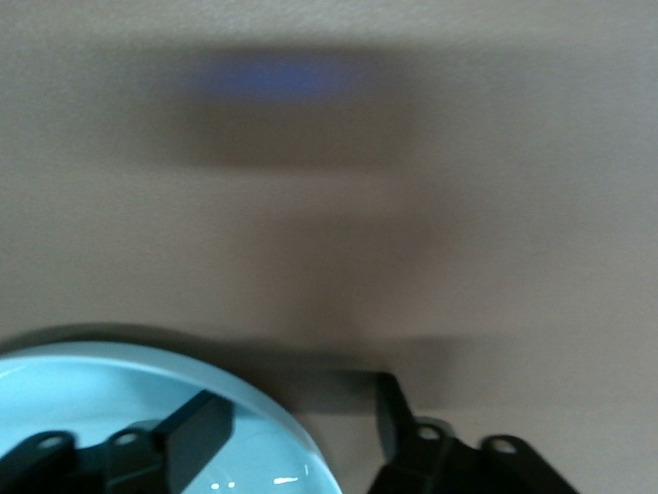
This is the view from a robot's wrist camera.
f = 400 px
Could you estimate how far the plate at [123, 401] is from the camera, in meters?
0.137 m.
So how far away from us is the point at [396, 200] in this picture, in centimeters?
12.1 cm.
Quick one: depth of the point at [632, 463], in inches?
6.7 in.
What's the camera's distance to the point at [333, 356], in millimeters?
143 mm.
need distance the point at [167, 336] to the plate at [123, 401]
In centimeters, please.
2.7 cm.
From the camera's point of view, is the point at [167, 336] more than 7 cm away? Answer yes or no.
Yes.
